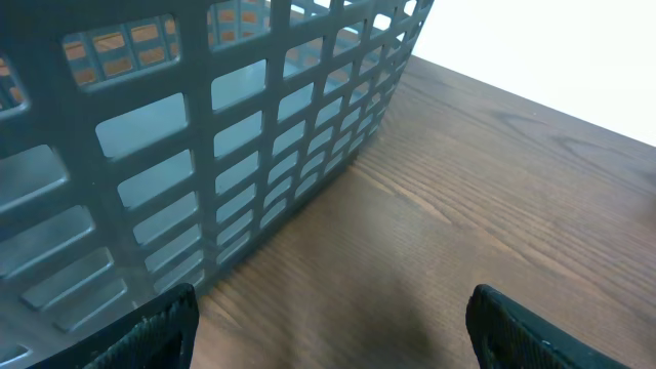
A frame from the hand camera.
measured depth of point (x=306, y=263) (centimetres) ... 26.1
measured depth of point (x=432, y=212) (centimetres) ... 32.0
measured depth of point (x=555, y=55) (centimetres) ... 49.1
